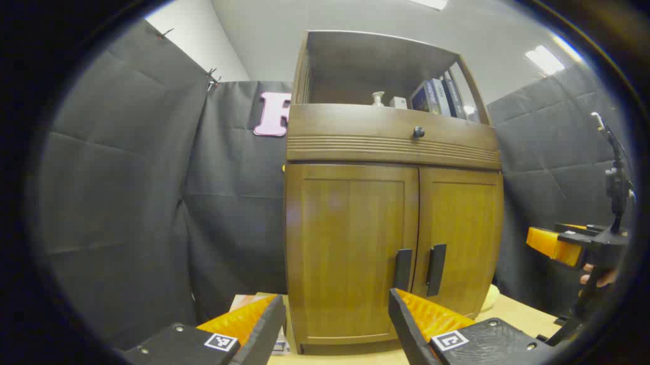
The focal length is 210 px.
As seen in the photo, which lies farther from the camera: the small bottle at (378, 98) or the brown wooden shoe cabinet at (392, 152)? The small bottle
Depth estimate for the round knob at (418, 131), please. 17.1in
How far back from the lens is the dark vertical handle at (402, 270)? 14.7in
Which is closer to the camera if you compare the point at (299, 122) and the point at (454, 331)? The point at (454, 331)
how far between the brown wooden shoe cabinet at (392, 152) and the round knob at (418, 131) 3.7in
